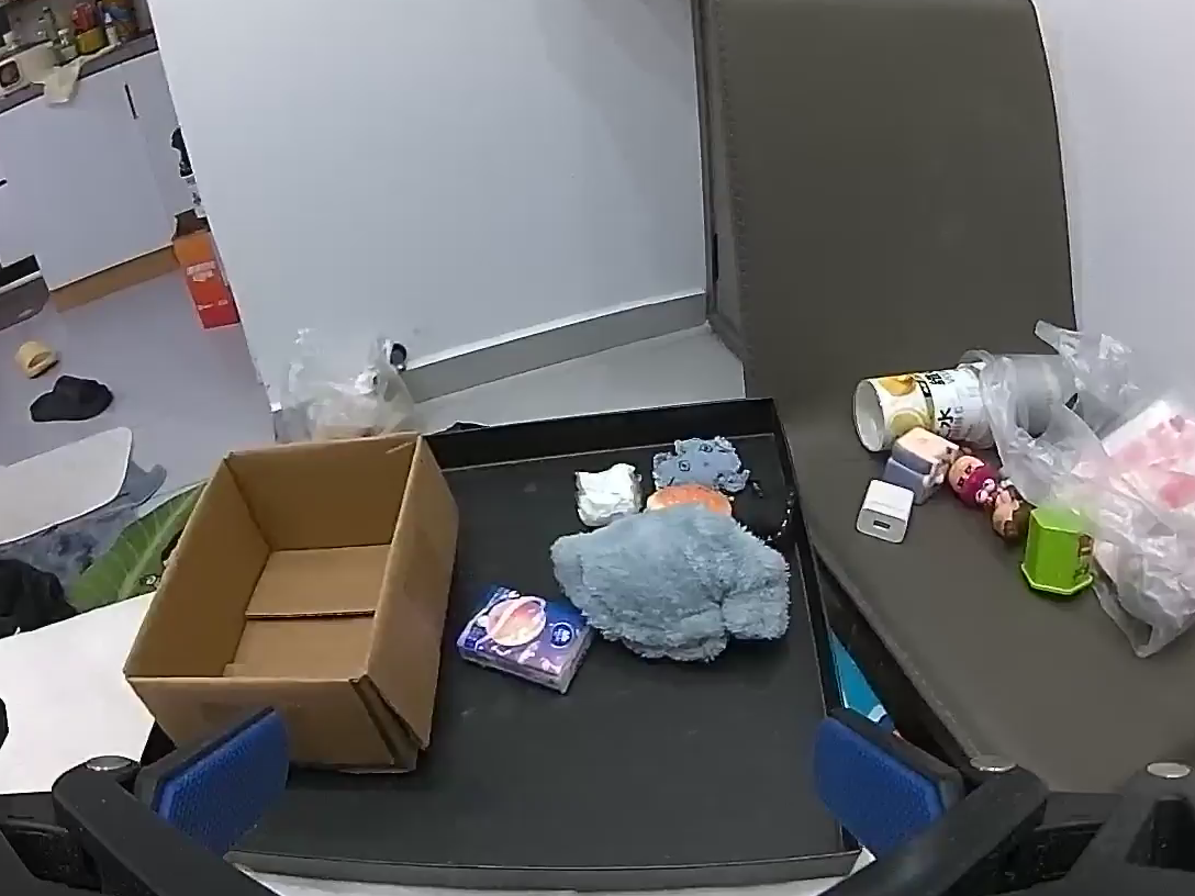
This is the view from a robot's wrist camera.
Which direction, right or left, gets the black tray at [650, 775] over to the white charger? right
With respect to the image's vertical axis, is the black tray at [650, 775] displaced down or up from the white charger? down
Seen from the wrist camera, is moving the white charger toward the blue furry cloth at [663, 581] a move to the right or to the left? left
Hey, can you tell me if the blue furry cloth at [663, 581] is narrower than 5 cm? no
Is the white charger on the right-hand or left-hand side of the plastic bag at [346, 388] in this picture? right
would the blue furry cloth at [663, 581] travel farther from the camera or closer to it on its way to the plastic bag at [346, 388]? farther
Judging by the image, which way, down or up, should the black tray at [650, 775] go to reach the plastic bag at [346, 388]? up
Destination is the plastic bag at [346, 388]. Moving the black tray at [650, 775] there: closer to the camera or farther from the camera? farther
